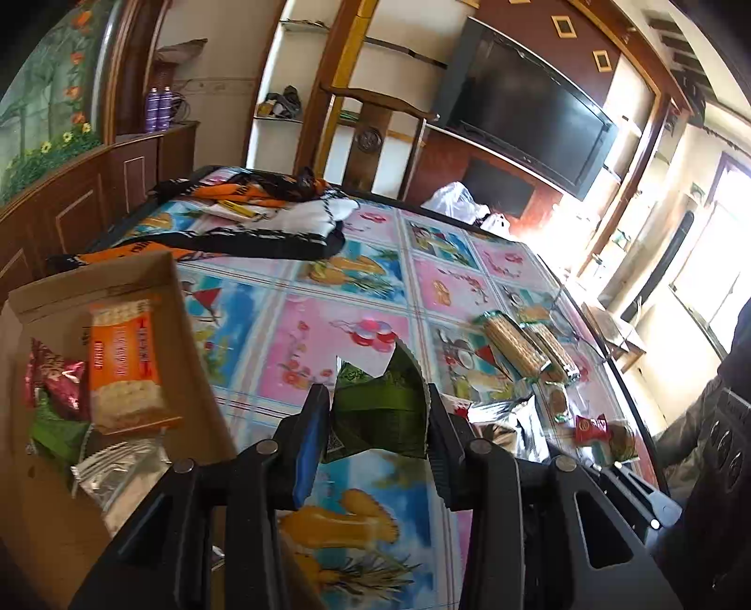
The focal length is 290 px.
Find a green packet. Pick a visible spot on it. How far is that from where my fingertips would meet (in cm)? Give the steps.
Where the fingertips would meet: at (373, 390), depth ~ 13.1 cm
Green packet: at (382, 407), depth ~ 10.1 cm
Ahead = object depth - fingertip depth = 10.1 - 13.1 = -3.0 cm
Right of the fingertips ~ 0.3 cm
Down from the fingertips ~ -0.1 cm
Straight-line distance = sqrt(ahead**2 + right**2 + down**2) = sqrt((-3.0)**2 + 0.3**2 + (-0.1)**2) = 3.0 cm
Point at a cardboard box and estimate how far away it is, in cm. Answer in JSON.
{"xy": [141, 273], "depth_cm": 19.8}
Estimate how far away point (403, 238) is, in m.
0.456
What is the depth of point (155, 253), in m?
0.199
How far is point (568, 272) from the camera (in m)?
1.991
